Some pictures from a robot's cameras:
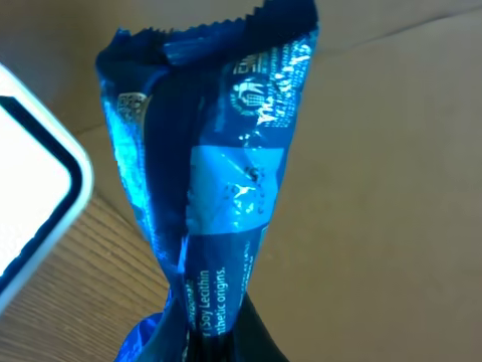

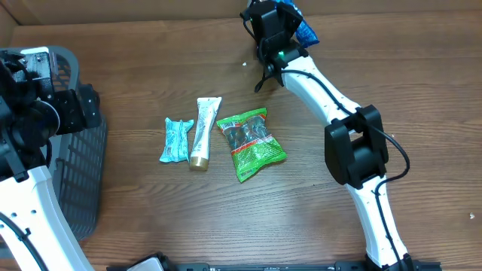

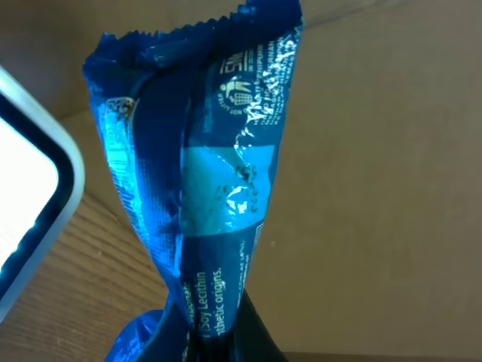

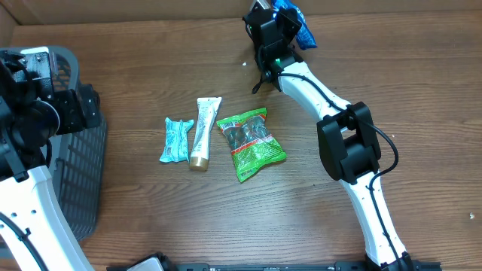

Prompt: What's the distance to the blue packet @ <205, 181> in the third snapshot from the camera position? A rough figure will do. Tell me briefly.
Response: Depth: 61 mm.

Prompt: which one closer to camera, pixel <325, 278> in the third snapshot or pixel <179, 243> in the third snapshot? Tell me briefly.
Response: That would be pixel <179, 243> in the third snapshot.

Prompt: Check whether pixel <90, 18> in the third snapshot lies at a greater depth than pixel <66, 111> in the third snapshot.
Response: no

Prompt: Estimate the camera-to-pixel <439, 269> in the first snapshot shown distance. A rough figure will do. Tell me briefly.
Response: Its depth is about 313 mm.

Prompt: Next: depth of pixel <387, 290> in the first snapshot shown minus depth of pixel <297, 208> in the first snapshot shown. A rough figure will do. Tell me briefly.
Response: About 83 mm further away.

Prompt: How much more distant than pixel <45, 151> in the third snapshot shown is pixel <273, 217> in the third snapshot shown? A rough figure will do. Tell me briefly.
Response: 176 mm.

